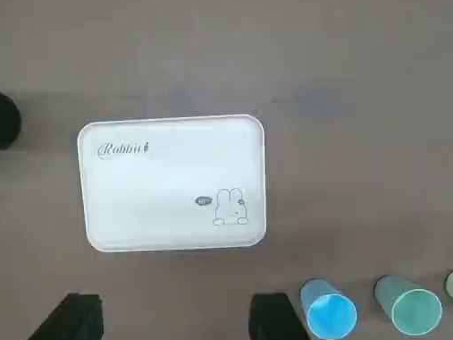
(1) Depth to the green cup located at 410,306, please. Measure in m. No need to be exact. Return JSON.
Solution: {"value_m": 0.56}
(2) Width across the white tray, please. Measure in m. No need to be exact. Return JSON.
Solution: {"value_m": 0.31}
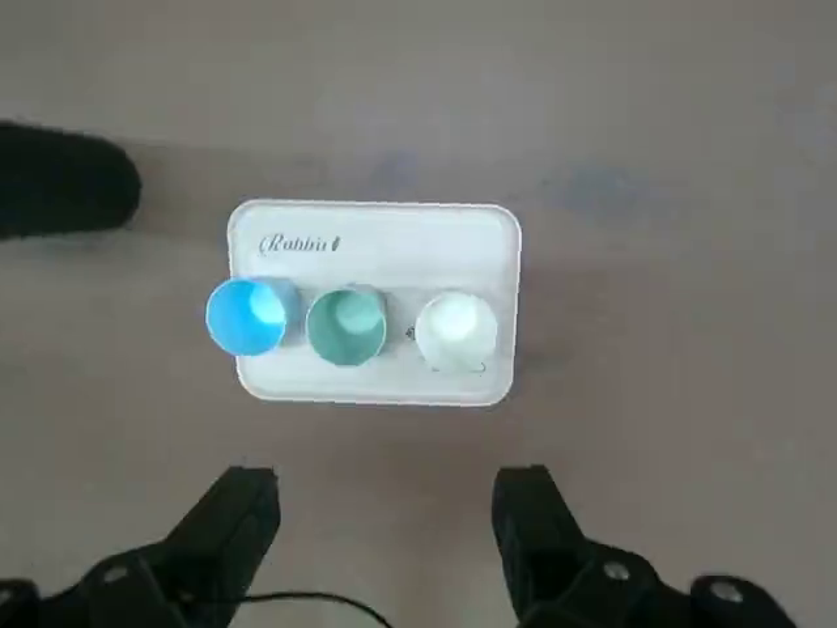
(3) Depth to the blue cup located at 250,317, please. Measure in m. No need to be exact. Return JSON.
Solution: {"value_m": 0.53}
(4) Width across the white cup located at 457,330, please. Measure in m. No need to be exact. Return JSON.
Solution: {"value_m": 0.09}
